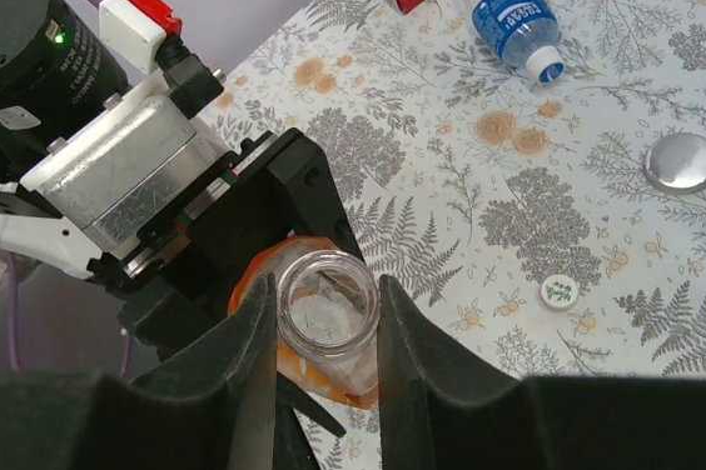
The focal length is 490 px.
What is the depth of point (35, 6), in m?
0.172
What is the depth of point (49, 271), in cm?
76.9
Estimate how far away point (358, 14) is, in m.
0.666
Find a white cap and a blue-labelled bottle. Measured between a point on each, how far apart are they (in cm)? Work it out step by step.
White cap: at (543, 66), depth ≈ 45.9 cm
Blue-labelled bottle: at (513, 16), depth ≈ 47.4 cm
Difference across the image ≈ 5.8 cm
Depth difference = 47.4 - 45.9 = 1.5 cm
Total distance = √(difference across the image² + depth difference²) = √(5.8² + 1.5²) = 6.0 cm
